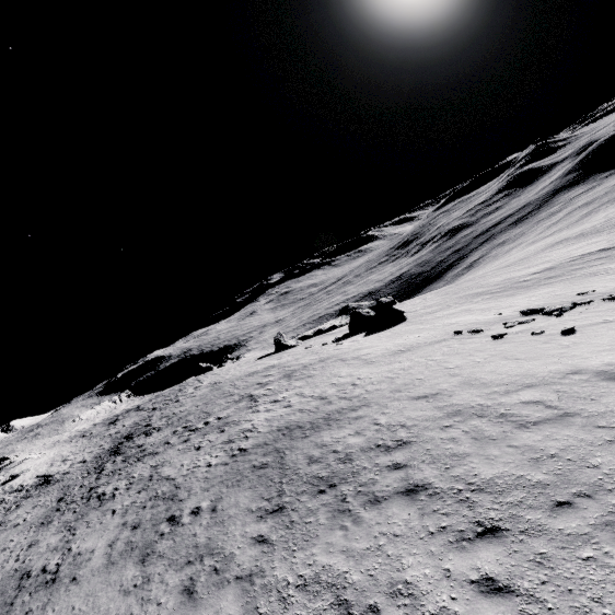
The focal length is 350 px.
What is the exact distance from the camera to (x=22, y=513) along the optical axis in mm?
25392

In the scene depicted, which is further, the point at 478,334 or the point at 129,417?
the point at 129,417

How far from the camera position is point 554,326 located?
16561mm

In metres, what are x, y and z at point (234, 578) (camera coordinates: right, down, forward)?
(-1.71, 6.39, 8.06)

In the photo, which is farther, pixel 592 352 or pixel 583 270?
pixel 583 270

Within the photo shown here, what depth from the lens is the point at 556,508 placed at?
611 cm

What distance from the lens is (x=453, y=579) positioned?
5679 mm

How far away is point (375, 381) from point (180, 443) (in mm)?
13325

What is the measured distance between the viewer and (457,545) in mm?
6252

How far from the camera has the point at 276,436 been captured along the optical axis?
50.6ft

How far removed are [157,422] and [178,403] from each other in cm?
388

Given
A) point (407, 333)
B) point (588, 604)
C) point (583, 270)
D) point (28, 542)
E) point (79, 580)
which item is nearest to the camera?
point (588, 604)

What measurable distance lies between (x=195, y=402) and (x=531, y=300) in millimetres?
29579

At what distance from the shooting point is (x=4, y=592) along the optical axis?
45.1 ft

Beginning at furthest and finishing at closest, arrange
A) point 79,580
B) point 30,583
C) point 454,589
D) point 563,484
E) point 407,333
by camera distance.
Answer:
point 407,333 → point 30,583 → point 79,580 → point 563,484 → point 454,589

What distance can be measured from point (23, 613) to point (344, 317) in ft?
182

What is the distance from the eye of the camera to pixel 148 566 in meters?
10.3

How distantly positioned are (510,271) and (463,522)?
4827 centimetres

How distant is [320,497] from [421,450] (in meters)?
3.11

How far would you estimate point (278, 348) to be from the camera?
45.7 m

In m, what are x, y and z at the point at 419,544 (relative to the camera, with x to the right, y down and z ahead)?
(2.16, 4.58, 6.65)

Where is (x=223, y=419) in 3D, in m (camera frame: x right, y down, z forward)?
(-5.31, 7.21, 22.01)

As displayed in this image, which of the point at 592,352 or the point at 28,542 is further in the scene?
the point at 28,542
